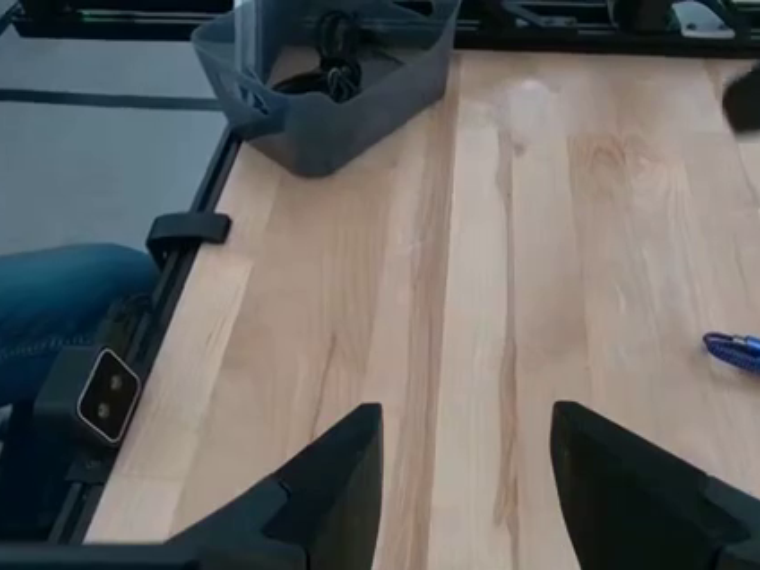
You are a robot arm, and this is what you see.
How far is it from the fingertips to the grey plastic bin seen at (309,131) (cm)? 37.4
